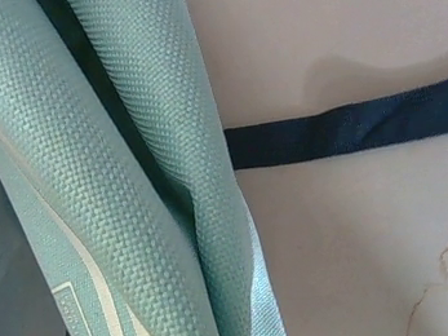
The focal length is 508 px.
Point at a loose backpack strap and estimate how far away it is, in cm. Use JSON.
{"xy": [381, 117], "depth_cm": 23.6}
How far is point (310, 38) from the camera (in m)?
0.26
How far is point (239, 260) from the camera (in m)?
0.09
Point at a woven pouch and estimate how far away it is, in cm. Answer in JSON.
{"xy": [112, 173], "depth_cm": 7.4}
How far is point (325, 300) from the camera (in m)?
0.25
